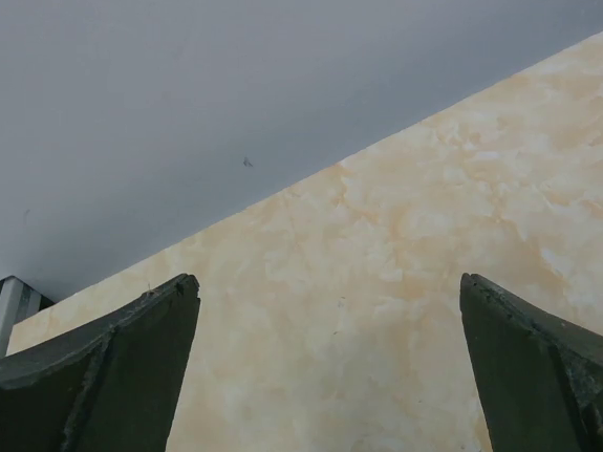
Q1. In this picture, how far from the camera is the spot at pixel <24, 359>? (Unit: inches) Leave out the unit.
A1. 3.3

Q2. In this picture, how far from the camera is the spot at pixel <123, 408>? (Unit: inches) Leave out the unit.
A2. 3.9

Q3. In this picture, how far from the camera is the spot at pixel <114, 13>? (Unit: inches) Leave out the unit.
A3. 10.1

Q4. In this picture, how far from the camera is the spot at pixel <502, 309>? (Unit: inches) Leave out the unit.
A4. 4.3

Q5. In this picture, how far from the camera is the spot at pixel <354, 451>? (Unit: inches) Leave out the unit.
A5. 7.4

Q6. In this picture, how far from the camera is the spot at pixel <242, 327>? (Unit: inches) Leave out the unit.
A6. 9.9

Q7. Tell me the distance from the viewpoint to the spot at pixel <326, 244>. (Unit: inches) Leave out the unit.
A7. 10.4

